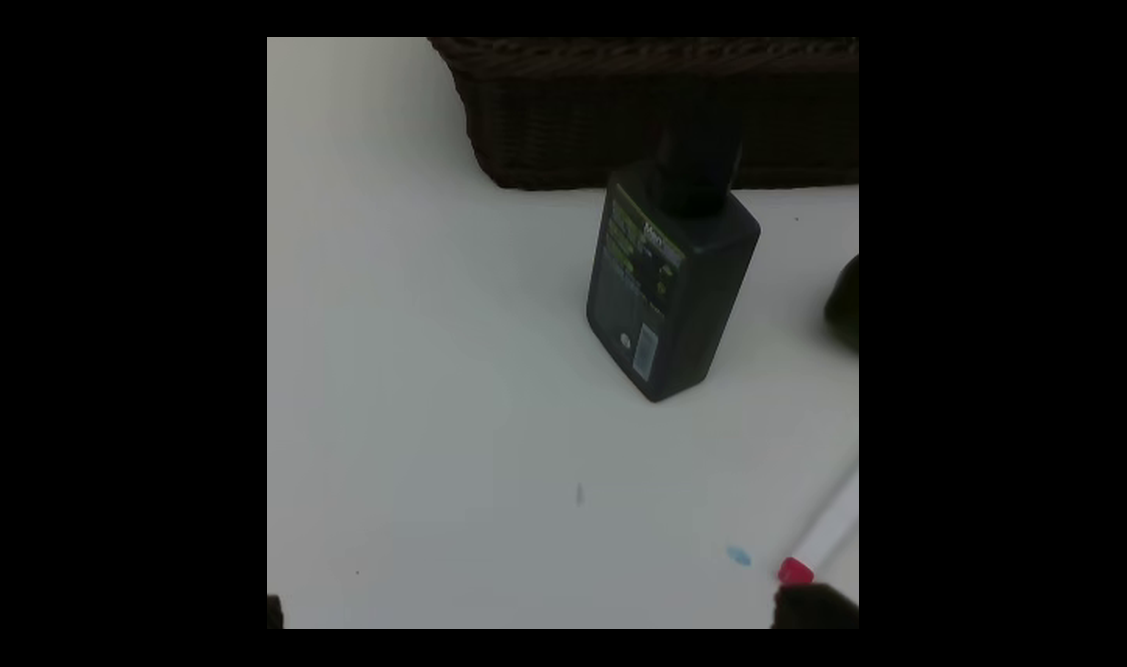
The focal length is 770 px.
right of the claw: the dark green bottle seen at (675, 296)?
yes
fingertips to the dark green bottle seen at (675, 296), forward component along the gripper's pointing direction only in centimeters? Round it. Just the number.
26
